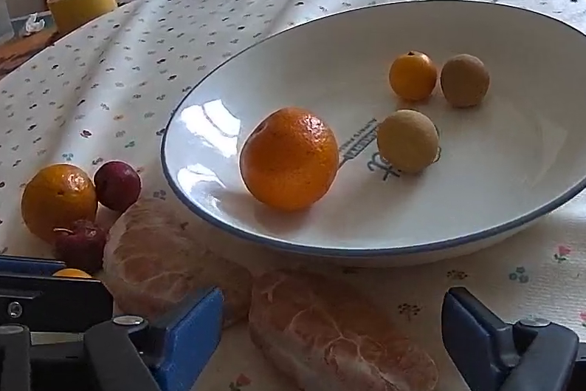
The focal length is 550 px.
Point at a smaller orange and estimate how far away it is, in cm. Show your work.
Location: (411, 73)
Opposite edges: (388, 74), (437, 79)
Apparent size = √((437 − 388)² + (79 − 74)²) = 49 px
Physical size ≈ 2.6 cm
Depth = focal length × physical size ÷ apparent size = 550 × 2.6 ÷ 49 = 29.2 cm
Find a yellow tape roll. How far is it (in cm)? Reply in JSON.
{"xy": [87, 0], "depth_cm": 56.5}
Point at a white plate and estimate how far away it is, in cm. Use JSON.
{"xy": [555, 113], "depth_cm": 23.6}
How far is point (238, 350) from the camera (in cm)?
18.5
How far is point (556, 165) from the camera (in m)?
0.206
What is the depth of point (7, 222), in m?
0.278
